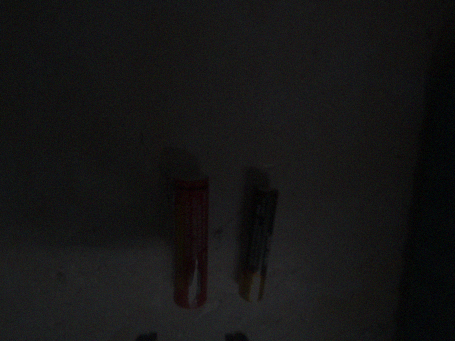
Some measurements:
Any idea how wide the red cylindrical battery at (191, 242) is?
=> 0.013 m
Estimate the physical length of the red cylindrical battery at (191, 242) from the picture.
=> 0.047 m
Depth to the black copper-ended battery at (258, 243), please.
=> 0.119 m
